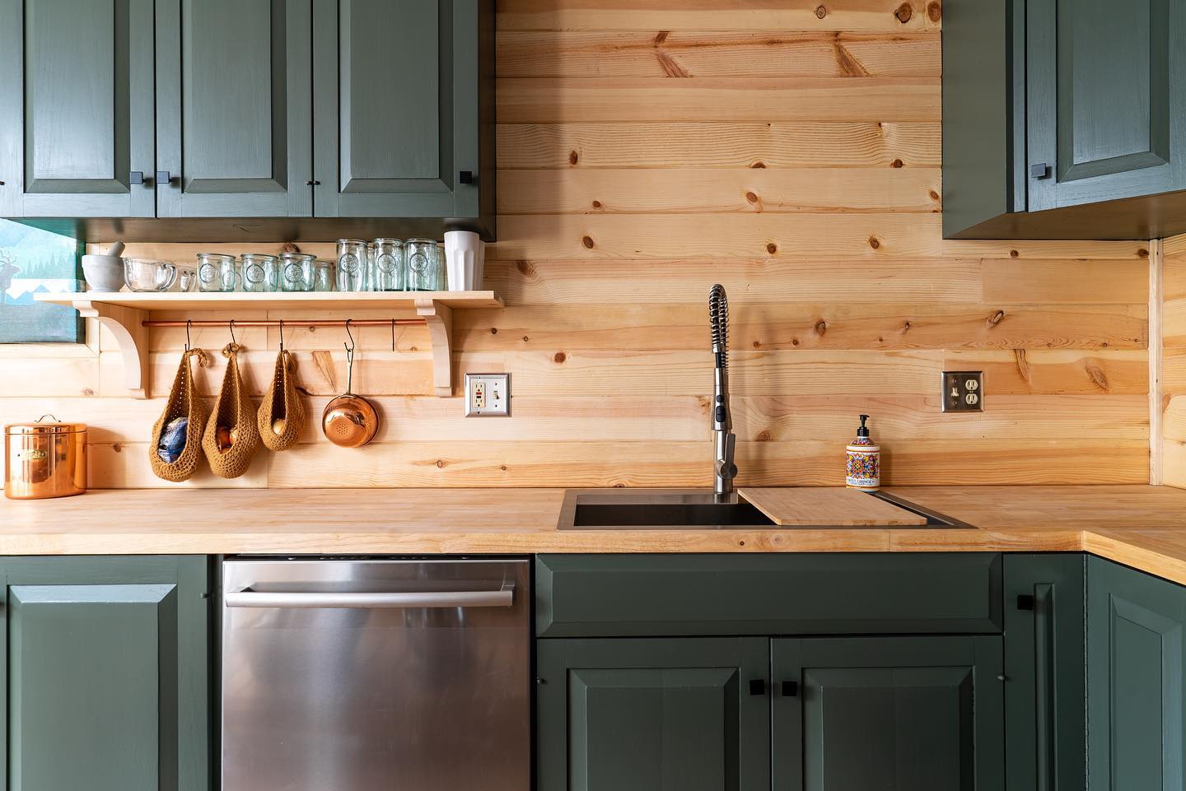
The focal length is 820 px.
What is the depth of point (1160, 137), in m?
1.656
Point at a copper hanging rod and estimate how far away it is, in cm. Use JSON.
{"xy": [277, 322], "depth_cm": 212.7}
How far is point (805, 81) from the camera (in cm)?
213.6
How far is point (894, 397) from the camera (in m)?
2.142
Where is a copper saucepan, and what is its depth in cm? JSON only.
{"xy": [350, 413], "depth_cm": 208.6}
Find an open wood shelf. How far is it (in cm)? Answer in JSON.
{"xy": [142, 305], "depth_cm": 202.9}
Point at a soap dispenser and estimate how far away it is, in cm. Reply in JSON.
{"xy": [864, 462], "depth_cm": 206.2}
